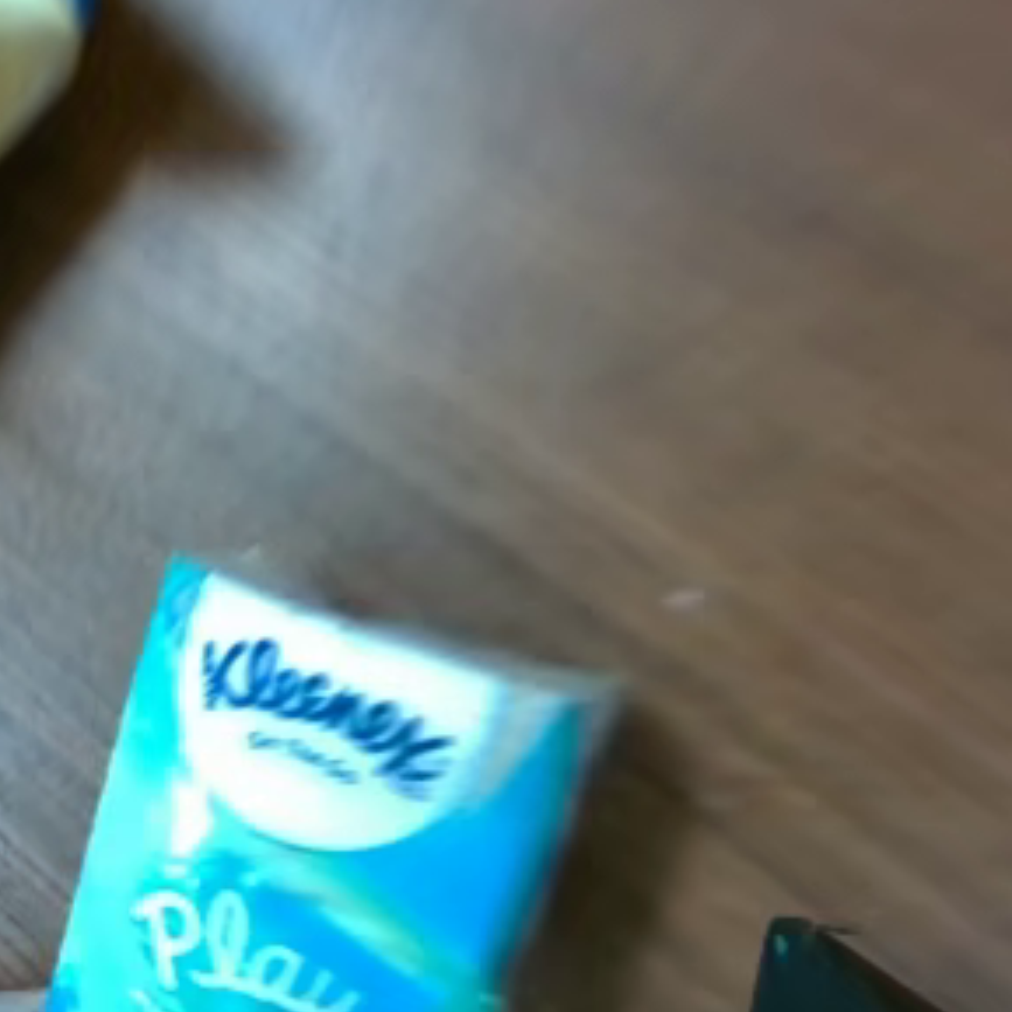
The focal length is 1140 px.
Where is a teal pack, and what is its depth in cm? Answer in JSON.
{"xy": [348, 761], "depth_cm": 12.2}
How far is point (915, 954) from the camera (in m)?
0.134
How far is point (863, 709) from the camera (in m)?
0.137
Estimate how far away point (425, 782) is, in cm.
12.0
